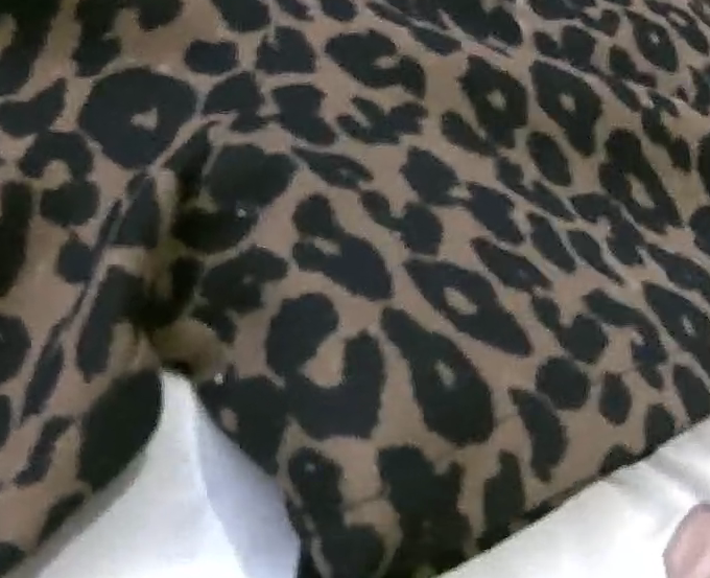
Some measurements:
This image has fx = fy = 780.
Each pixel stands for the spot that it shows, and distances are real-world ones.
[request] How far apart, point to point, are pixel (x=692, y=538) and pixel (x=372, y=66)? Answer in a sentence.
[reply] It's about 19.8cm.
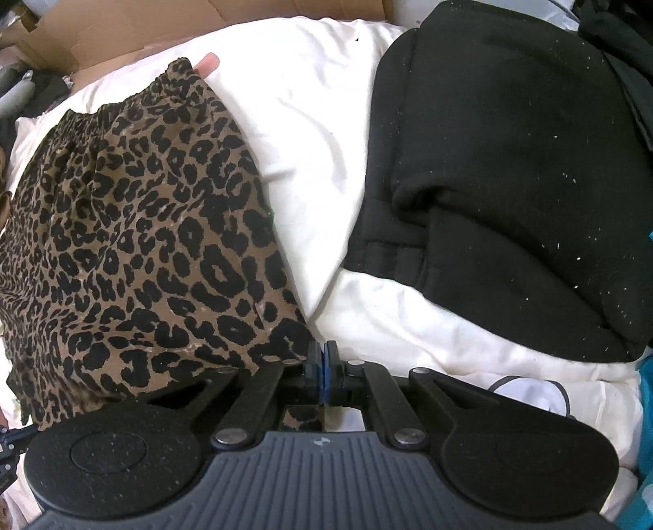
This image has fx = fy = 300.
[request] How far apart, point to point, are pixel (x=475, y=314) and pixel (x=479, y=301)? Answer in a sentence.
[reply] It's about 0.8cm.
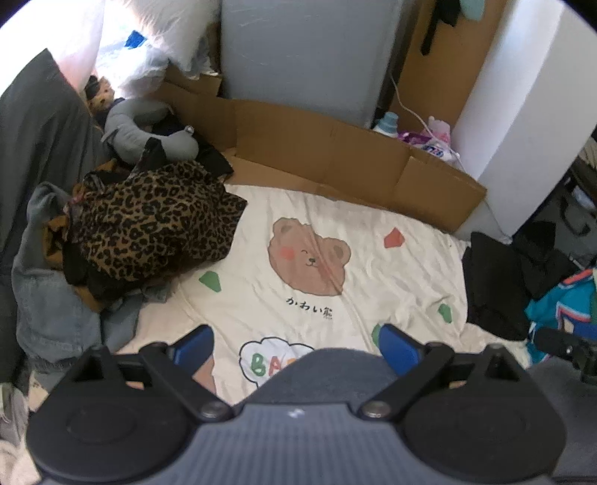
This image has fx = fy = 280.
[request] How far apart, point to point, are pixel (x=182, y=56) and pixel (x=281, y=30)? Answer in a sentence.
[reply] It's about 26.2cm.
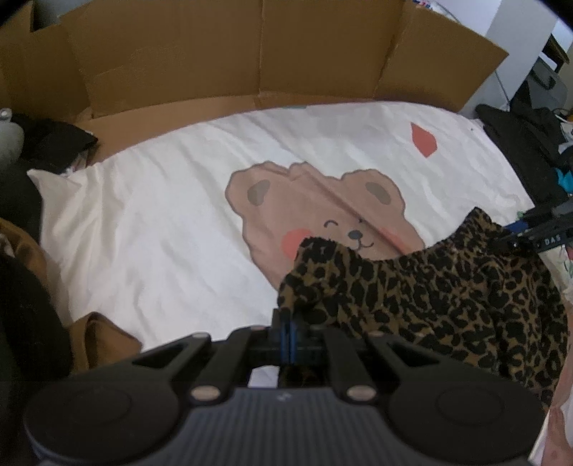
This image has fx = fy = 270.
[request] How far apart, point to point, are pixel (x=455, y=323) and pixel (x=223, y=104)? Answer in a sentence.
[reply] It's about 42.2cm.
